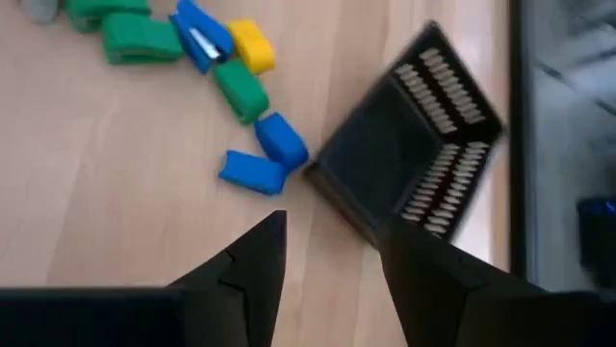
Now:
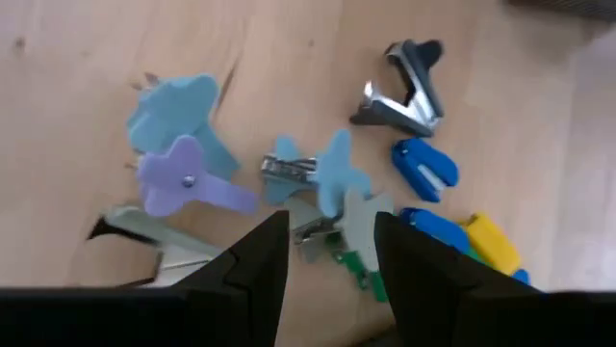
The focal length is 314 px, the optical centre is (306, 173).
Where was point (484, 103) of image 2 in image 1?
out of view
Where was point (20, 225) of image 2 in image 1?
out of view
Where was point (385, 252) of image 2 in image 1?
on the gripper
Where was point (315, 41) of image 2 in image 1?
out of view
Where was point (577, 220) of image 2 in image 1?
[355, 56]
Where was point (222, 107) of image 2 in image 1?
out of view
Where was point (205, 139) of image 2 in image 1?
out of view
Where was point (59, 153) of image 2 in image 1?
out of view
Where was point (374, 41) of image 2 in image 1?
out of view
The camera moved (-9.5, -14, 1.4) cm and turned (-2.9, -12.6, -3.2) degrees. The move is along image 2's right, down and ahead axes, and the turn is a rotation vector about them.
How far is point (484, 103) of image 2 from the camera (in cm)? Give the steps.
Same point in image 1: out of view, so can't triangulate
Estimated depth ≈ 20.6 cm
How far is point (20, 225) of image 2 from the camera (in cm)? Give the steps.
Same point in image 1: out of view, so can't triangulate
Estimated depth ≈ 13.1 cm
